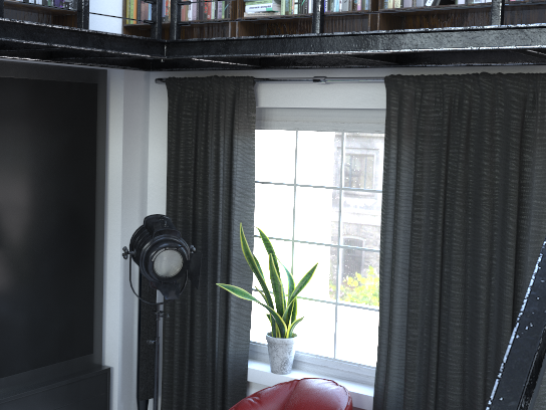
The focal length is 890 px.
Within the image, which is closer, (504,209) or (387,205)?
(504,209)

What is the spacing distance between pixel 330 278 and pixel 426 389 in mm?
898

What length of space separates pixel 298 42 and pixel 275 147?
4.73 feet

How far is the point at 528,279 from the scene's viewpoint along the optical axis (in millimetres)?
4433

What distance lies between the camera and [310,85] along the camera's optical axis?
5.19 metres

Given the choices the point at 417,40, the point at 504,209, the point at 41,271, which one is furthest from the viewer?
the point at 41,271

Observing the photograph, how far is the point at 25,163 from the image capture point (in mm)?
5182

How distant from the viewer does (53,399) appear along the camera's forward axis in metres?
5.43

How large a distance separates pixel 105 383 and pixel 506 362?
200 inches

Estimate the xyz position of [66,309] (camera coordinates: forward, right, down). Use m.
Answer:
(5.56, -1.30, 0.66)

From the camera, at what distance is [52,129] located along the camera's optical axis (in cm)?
534

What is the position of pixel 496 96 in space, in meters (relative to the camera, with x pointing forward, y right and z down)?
(4.50, 1.11, -0.54)

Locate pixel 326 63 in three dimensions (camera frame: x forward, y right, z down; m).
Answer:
(5.07, 0.30, -0.80)

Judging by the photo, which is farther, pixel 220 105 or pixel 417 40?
pixel 220 105

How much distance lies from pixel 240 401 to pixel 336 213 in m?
1.23

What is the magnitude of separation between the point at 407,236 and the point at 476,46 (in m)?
1.40

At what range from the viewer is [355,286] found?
5272 mm

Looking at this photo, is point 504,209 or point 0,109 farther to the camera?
point 0,109

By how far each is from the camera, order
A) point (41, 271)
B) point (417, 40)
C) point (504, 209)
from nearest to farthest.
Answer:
point (417, 40) → point (504, 209) → point (41, 271)

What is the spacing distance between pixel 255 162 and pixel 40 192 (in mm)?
1345

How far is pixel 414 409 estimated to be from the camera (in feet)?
15.8

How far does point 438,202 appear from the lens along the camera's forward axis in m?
4.67

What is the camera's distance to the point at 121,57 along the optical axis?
4737 millimetres
